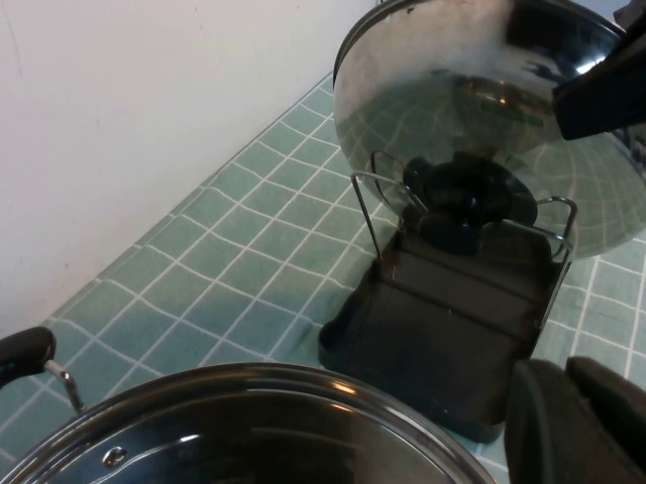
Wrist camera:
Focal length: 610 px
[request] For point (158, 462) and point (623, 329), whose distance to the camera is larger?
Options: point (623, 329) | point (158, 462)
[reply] point (623, 329)
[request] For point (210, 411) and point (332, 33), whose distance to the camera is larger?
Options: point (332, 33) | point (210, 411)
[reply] point (332, 33)
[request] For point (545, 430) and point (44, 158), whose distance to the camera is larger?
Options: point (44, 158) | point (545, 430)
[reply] point (44, 158)
